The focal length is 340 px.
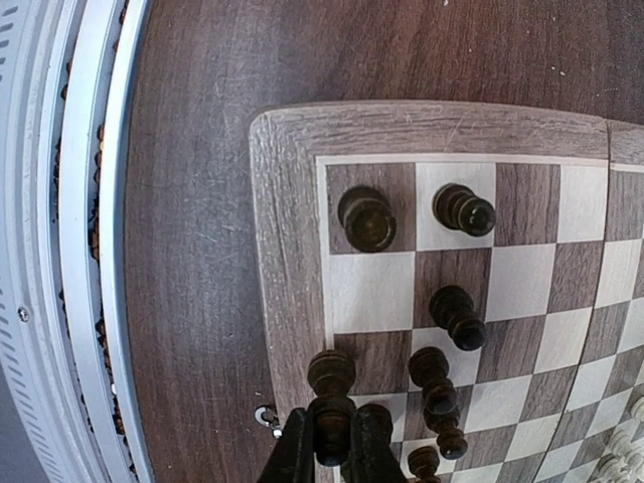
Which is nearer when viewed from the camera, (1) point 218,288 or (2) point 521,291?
(2) point 521,291

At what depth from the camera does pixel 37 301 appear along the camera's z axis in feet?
0.492

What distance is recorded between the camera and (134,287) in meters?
0.149

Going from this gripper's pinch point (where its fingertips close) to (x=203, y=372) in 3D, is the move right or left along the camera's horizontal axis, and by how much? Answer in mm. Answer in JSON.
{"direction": "left", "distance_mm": 65}

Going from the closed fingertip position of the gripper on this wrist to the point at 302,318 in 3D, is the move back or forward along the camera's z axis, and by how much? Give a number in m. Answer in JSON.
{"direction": "forward", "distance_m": 0.031}

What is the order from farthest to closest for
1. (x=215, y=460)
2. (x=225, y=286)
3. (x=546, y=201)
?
(x=215, y=460), (x=225, y=286), (x=546, y=201)

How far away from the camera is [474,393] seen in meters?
0.130

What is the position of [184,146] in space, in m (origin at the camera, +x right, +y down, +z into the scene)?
(-0.061, -0.040, 0.134)

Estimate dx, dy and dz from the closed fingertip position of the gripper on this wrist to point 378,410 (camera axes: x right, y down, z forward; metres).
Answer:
(0.020, 0.017, 0.037)

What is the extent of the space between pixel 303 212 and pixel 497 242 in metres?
0.071

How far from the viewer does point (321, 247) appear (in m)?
0.117

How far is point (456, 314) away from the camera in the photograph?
0.344ft

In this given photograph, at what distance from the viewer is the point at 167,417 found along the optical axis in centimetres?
16.7

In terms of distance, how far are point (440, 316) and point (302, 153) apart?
0.241 ft

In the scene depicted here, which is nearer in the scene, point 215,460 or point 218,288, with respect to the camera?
point 218,288

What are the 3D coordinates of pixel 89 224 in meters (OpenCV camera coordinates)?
(-0.122, -0.007, 0.146)

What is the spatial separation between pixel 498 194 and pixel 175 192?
13.0 centimetres

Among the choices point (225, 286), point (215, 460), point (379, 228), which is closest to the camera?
point (379, 228)

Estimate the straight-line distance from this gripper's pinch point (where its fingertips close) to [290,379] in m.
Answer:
0.041

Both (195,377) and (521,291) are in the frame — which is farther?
(195,377)

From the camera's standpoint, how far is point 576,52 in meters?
0.119

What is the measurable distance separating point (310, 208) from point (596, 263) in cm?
12.3

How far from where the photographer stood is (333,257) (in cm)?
11.8

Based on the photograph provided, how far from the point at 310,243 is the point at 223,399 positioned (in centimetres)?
10.7

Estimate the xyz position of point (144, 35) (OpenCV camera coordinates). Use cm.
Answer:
(-8.4, -9.4, 12.3)

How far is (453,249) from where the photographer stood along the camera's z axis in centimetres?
11.6

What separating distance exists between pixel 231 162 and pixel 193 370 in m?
0.106
